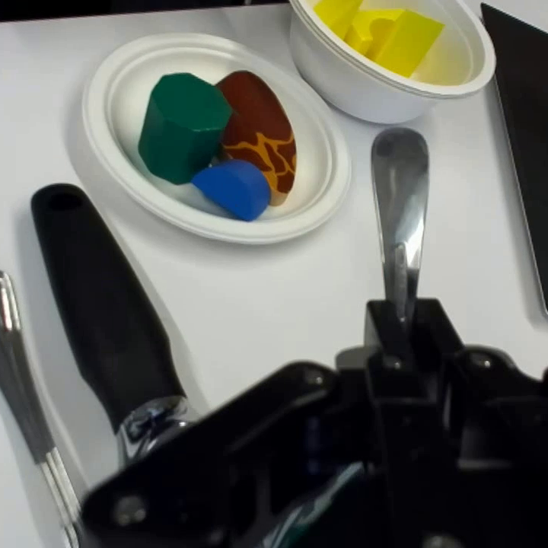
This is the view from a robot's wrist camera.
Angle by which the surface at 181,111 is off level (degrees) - 3°
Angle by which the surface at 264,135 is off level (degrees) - 7°
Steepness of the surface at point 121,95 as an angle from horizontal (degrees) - 13°
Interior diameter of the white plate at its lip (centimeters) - 13.8cm
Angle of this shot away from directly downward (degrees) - 37°
